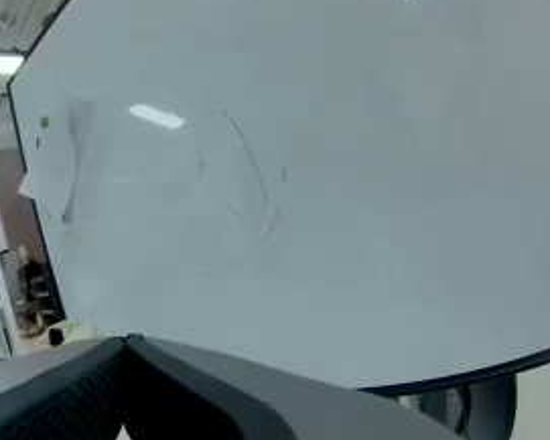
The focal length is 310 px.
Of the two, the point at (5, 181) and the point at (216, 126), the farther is the point at (5, 181).
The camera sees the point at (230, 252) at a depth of 494 mm.
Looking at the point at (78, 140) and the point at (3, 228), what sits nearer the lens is the point at (78, 140).
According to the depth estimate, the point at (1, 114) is 2025 mm from the camera.
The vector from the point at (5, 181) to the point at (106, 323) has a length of 4930 mm.
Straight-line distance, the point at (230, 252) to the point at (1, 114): 3116 mm.
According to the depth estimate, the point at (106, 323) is 624 mm from the camera.
